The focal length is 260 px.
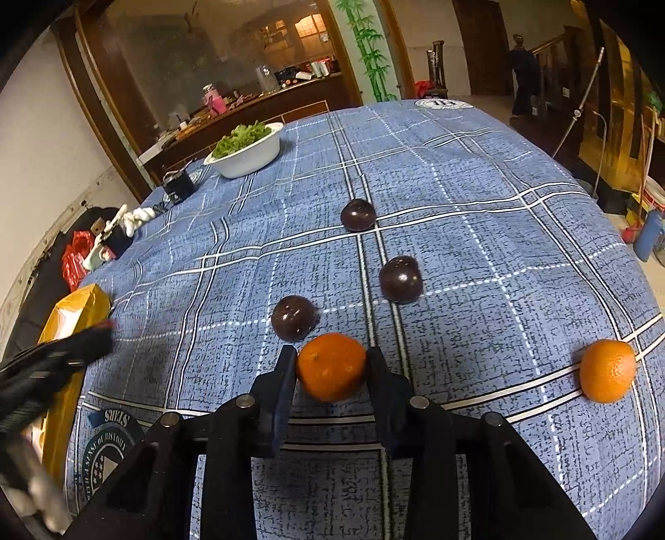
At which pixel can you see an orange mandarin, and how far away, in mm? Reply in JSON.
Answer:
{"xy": [331, 366], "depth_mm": 105}

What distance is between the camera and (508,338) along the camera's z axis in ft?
0.364

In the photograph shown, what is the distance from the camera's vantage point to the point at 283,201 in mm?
270

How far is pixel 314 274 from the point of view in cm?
18.4

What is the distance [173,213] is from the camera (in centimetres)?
38.2

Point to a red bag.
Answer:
[76,257]

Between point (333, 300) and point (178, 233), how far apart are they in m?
0.277

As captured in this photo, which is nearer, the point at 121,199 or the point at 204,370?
the point at 204,370

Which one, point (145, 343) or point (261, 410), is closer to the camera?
point (261, 410)

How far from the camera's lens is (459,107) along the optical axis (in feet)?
1.162

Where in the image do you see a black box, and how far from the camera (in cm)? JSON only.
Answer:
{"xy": [179, 187], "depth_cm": 39.7}

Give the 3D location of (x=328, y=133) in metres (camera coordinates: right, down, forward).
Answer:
(-0.001, -0.273, 0.395)

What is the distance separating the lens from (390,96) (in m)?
0.956

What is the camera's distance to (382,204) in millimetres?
217

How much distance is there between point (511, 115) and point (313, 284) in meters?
3.751

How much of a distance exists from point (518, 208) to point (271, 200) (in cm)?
25.7

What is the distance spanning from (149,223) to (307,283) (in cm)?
42.4

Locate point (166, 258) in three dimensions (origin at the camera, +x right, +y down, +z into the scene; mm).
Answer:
(-209, -37, 281)

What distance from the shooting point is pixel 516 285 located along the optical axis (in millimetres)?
127

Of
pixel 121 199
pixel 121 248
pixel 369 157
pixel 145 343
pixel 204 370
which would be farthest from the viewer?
pixel 121 199
